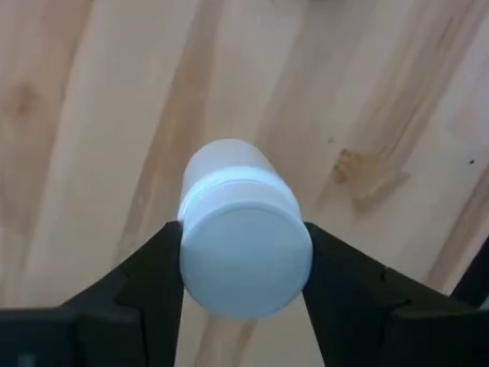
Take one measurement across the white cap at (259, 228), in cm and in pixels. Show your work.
Actual size ≈ 3.5 cm
Edge pixels: (182, 232), (305, 226)
Size in the image = √((305 − 182)² + (232 − 226)²) = 123 px
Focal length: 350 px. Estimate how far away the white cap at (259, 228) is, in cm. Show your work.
Depth = focal length × actual size / size in the image = 350 × 3.5 / 123 = 10.0 cm
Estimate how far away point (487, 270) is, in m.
0.205
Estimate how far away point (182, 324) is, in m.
0.210
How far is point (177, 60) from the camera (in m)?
0.166
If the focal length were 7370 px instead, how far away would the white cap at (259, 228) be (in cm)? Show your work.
Depth = focal length × actual size / size in the image = 7370 × 3.5 / 123 = 209.7 cm
